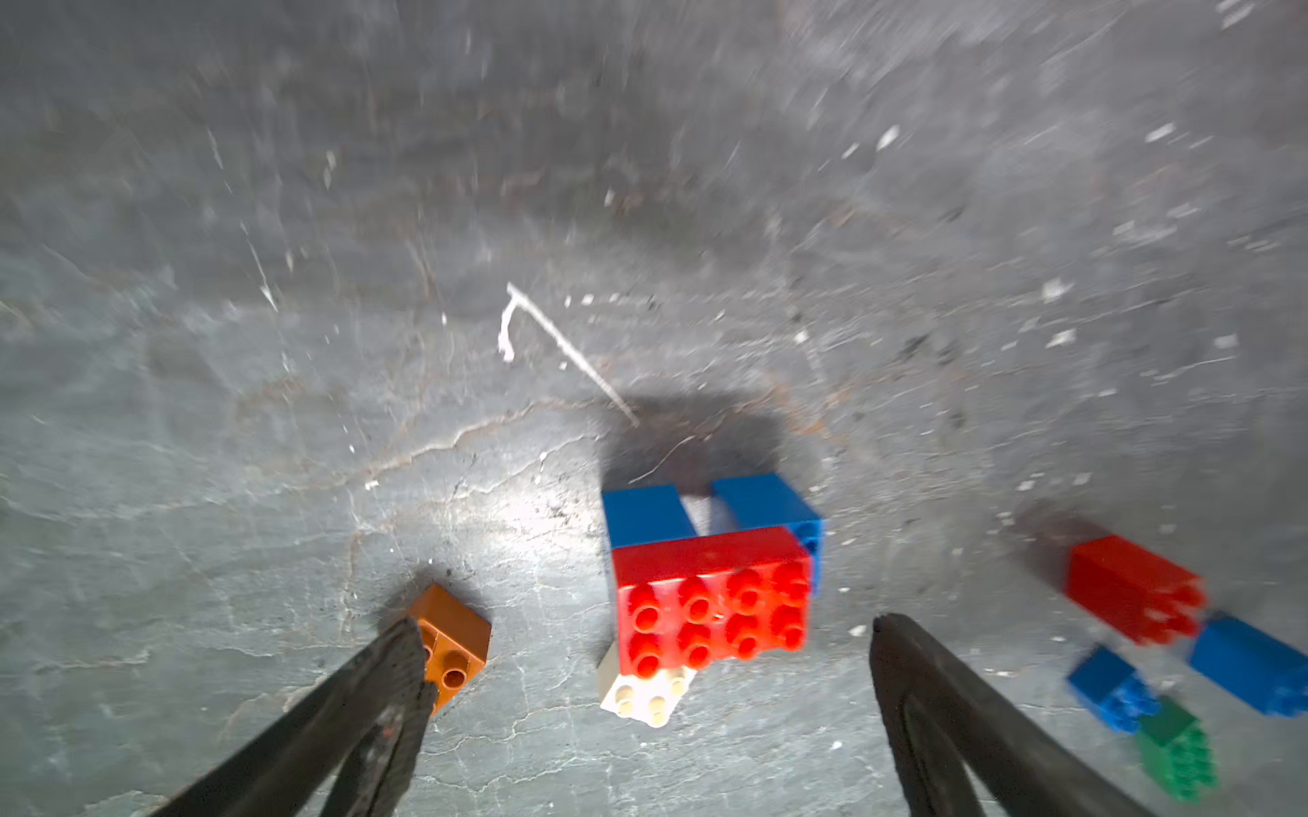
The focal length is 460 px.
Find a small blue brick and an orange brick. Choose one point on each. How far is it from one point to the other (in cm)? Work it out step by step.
Small blue brick: at (647, 517), depth ≈ 17.2 cm
Orange brick: at (456, 631), depth ≈ 17.5 cm
Offset in the image plane ≈ 8.4 cm
Depth offset = 17.5 - 17.2 = 0.3 cm
Straight-line distance = √(offset in the image plane² + depth offset²) = √(8.4² + 0.3²) = 8.4 cm
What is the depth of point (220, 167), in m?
0.138
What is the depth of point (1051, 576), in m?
0.257
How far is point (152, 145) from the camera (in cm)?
13.3
